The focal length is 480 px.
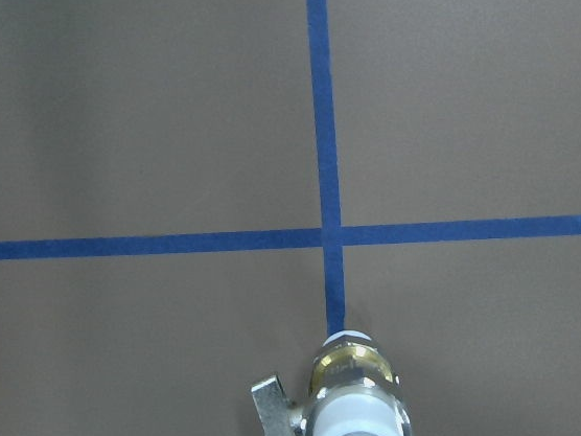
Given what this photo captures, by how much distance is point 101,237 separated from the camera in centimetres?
26.4

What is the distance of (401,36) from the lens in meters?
0.242

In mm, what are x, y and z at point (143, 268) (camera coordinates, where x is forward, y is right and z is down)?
(263, -79, 27)

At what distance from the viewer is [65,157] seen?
262 millimetres

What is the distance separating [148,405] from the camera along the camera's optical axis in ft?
0.879

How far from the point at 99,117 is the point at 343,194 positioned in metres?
0.135

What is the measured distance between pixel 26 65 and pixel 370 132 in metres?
0.186

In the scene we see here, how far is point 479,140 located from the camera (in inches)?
9.53

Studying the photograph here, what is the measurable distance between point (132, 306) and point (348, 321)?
117mm

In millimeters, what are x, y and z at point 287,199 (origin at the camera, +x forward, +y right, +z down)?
(253, -1, -10)

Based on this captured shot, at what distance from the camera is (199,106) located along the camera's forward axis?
0.832ft

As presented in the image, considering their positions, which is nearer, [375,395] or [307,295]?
[375,395]

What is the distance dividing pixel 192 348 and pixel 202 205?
78 millimetres

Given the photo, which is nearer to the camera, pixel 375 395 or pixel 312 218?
pixel 375 395

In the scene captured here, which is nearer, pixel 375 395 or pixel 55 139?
pixel 375 395

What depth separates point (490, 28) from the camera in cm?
23.8

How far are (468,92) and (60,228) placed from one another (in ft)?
0.745

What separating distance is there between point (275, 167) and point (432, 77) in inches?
3.61

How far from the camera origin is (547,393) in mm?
248

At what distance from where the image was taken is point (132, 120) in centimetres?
25.7

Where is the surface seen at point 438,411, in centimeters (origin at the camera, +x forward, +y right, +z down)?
(25.4, 7.9, 10.3)
